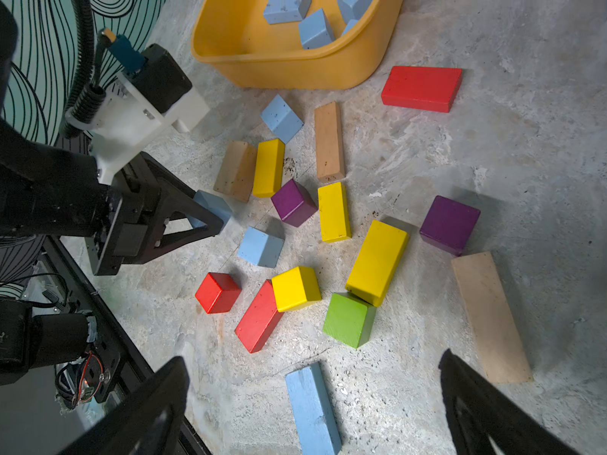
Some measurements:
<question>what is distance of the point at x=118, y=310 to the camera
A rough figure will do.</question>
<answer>38 cm.</answer>
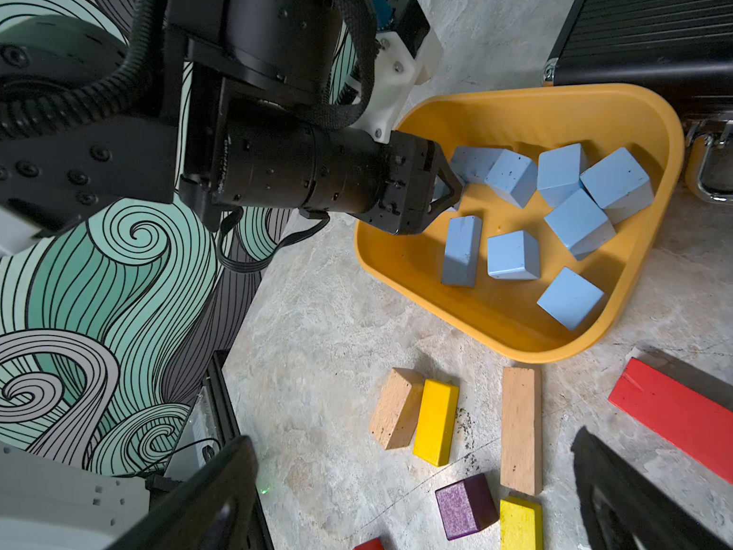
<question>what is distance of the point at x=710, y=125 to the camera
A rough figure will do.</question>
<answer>16 cm.</answer>
